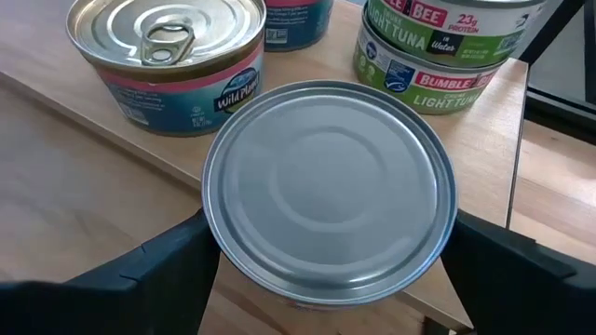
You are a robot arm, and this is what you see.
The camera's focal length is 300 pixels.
With the photo rotated by two full turns, is the lid at pixel [330, 200] to the right or left of the can at pixel [172, 51]?
=> right
A person stands opposite the camera, facing it. Is 'reach right from the lid at pixel [330, 200]' the right advice for getting the can at pixel [172, 51]?
=> yes
If a printer prints this photo starting from its top edge, which of the lid at pixel [330, 200] or the can at pixel [172, 51] gets printed first?
=> the can
